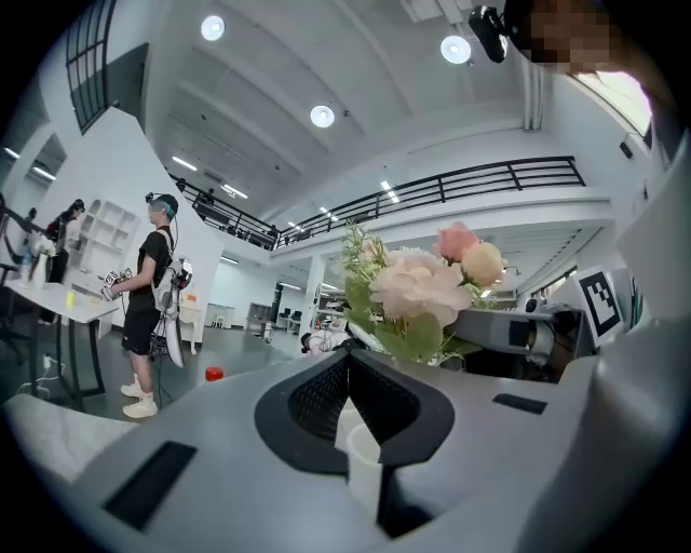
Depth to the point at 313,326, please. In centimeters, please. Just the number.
321.1
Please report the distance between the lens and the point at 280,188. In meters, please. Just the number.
6.293
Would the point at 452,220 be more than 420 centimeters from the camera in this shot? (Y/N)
N
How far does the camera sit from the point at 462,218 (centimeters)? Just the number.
195.9
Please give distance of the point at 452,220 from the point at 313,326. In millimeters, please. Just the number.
3105
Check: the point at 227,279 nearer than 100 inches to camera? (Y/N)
N
